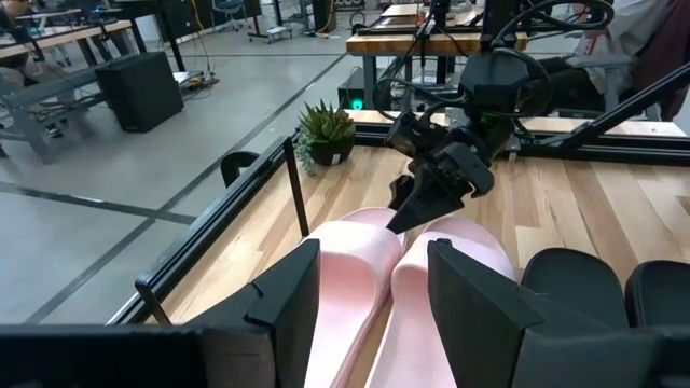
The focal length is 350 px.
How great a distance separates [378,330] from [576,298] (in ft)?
0.56

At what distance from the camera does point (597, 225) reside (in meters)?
0.47

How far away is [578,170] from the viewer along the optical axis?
58.8 cm

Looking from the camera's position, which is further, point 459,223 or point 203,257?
point 203,257

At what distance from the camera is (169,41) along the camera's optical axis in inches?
158.63

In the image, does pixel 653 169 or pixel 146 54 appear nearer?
pixel 653 169

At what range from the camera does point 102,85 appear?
122.55 inches

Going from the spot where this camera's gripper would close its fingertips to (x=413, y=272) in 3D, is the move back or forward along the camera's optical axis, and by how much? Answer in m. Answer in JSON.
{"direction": "forward", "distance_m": 0.192}

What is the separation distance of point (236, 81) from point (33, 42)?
202.8cm

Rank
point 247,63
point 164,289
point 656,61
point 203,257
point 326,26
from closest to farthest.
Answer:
point 164,289 < point 203,257 < point 656,61 < point 247,63 < point 326,26

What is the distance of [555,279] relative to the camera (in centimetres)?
30.8

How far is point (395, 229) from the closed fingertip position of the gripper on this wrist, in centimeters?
27.3

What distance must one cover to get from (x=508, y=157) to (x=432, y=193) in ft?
1.11

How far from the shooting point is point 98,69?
9.908 ft

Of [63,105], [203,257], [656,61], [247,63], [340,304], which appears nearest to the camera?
[340,304]

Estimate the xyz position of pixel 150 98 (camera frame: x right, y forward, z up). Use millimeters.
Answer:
(-1855, 3264, 929)

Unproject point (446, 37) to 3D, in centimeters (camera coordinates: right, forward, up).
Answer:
(44.2, 154.4, 71.1)

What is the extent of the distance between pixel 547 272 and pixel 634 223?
0.26 metres

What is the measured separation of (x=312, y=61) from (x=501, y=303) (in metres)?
5.24

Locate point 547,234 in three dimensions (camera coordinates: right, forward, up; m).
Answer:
(0.270, 0.469, -0.050)

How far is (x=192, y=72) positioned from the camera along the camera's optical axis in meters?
4.26

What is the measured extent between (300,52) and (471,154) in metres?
5.40

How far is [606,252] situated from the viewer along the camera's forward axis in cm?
43.3

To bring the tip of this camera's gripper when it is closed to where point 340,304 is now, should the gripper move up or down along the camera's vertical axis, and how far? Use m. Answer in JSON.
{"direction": "down", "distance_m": 0.088}

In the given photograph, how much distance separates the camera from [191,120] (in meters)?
3.46

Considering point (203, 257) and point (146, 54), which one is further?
point (146, 54)

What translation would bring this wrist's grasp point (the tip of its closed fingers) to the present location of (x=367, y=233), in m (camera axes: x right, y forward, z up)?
(0.009, 0.233, -0.016)
